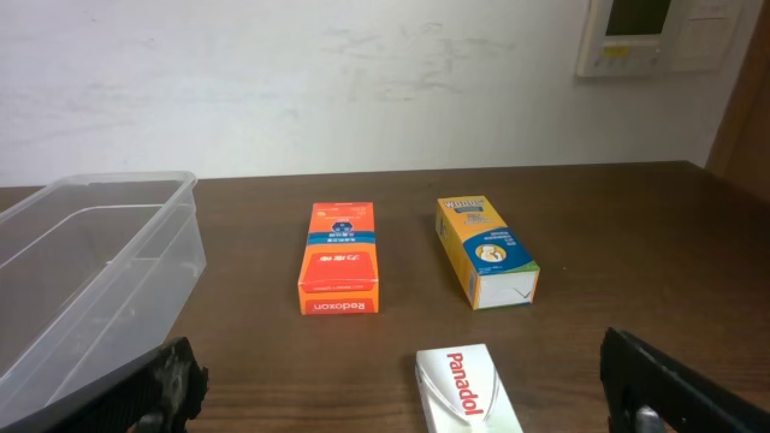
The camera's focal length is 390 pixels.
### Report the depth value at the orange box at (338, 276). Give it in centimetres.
33.5

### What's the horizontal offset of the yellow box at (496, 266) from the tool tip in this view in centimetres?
9.8 right

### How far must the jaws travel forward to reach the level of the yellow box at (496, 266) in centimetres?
21.9

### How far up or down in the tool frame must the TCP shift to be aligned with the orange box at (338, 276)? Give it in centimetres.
11.5 down

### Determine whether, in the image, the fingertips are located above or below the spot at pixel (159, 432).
above

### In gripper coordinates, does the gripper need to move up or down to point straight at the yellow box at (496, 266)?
down

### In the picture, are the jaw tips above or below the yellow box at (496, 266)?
below

